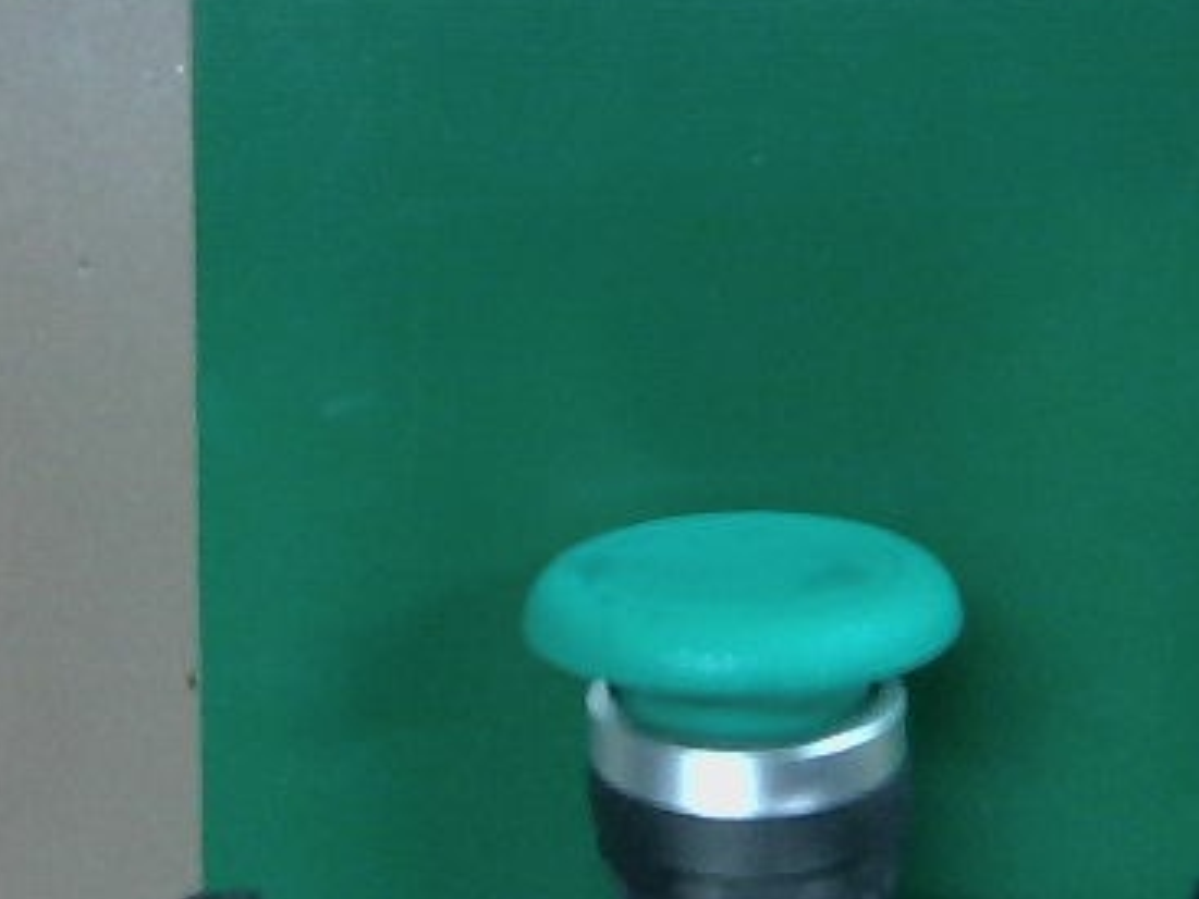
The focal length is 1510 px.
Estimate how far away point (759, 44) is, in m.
0.152
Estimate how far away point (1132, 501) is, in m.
0.153
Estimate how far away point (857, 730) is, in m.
0.148
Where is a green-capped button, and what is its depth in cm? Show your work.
Pixel: (743, 629)
Opposite edges: (527, 629), (955, 629)
Size in the image = 955 − 527 = 428 px
Actual size ≈ 4.3 cm
Distance = focal length × actual size ÷ size in the image = 1510 × 4.3 ÷ 428 = 15.2 cm
